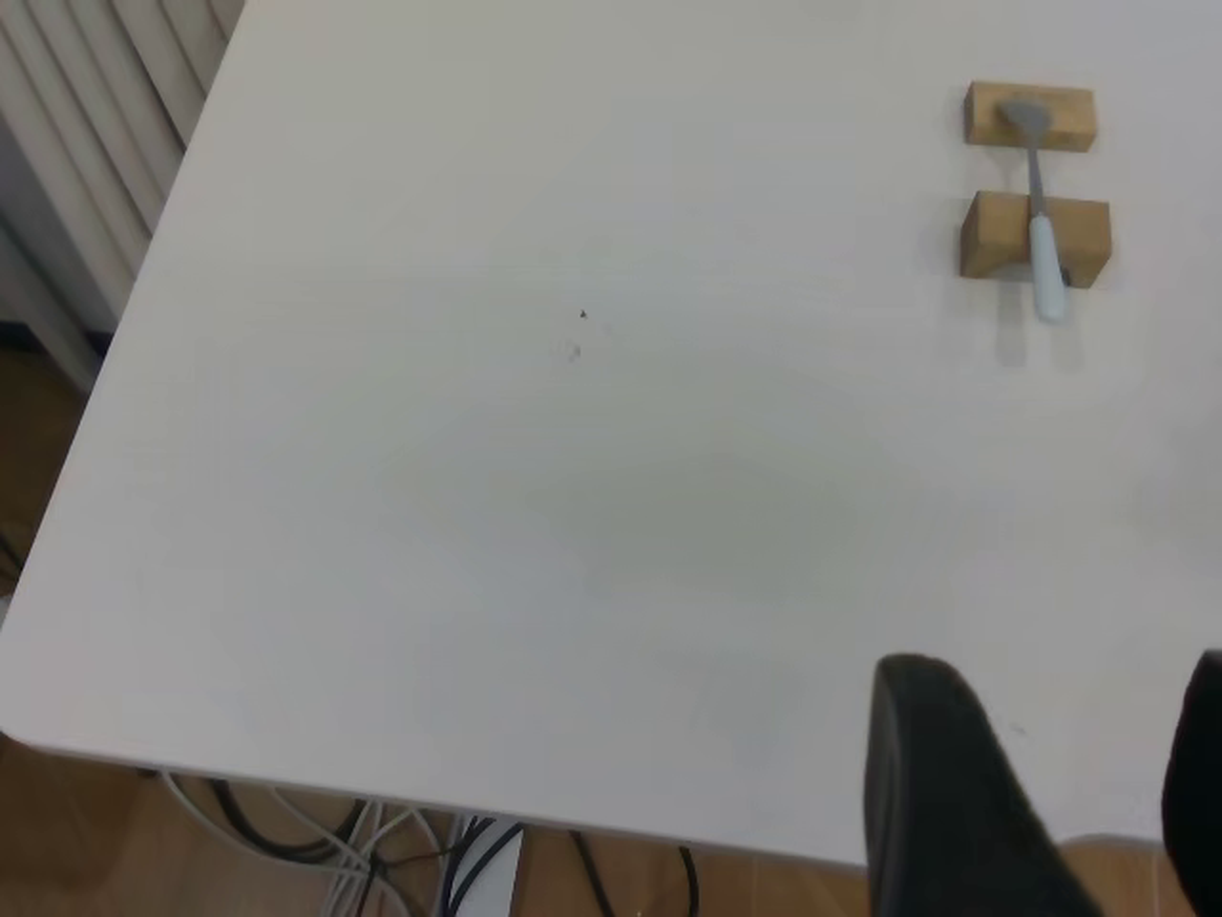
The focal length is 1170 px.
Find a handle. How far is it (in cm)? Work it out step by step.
Pixel: (1045, 266)
Edge pixels: (1042, 214), (1052, 321)
Span in the image = sqrt((1052 - 1042)^2 + (321 - 214)^2) = 107 px
Actual span ≈ 5.0 cm
Distance from the camera = focal length * actual span / span in the image = 1170 * 5.0 / 107 = 54.7 cm
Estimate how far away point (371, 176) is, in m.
0.599
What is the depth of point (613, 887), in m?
1.281
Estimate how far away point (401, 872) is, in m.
1.300
